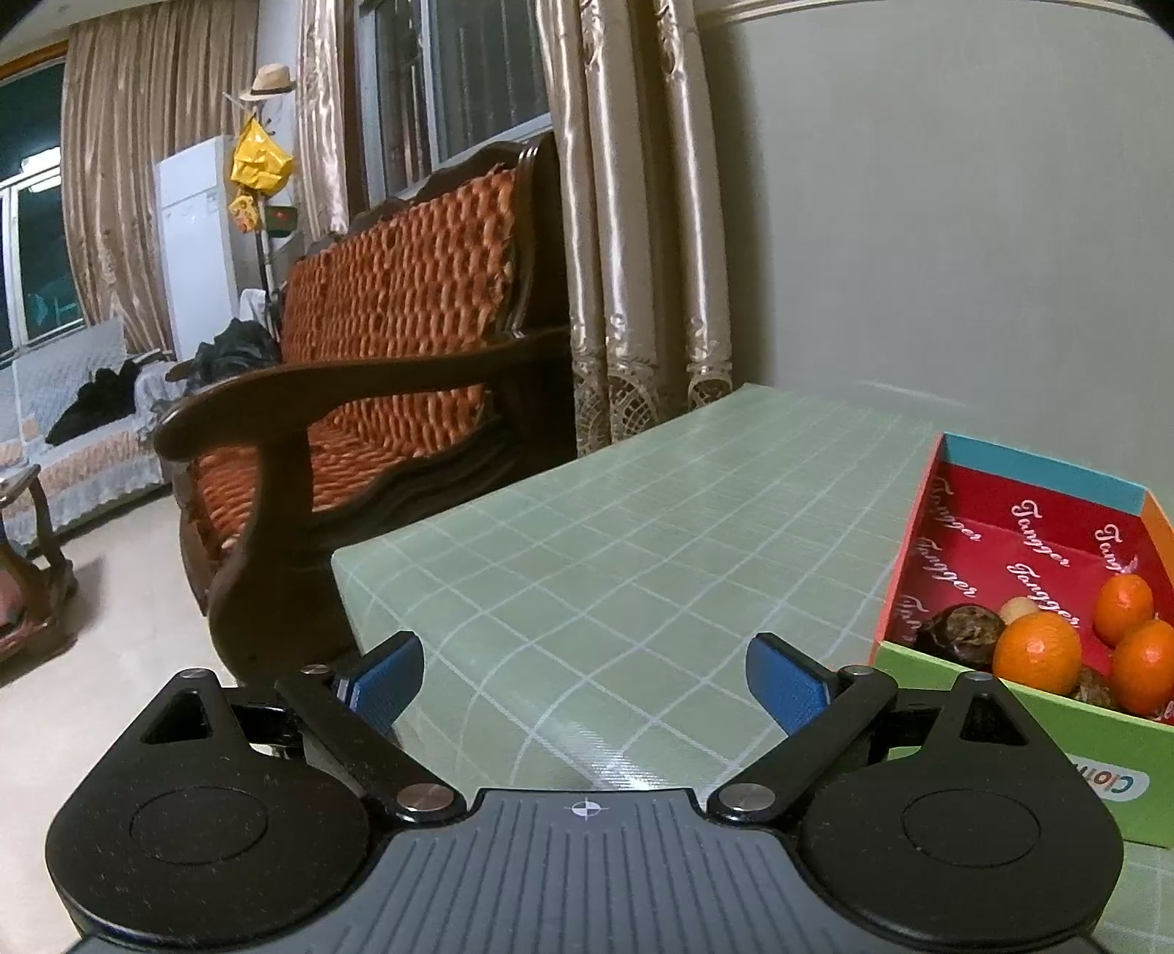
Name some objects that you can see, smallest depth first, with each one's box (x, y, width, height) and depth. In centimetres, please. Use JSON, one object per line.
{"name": "dark brown dried fruit", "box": [915, 604, 90, 67], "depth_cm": 18.8}
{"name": "beige curtain", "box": [536, 0, 195, 454], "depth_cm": 56.0}
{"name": "brown wooden sofa", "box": [156, 136, 419, 547], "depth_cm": 66.1}
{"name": "beige curtain", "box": [296, 0, 53, 241], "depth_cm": 159.7}
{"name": "coat rack", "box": [224, 65, 69, 275], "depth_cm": 165.0}
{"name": "yellow bag", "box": [230, 117, 64, 79], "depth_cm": 170.3}
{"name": "white refrigerator", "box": [155, 136, 105, 225], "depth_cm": 217.1}

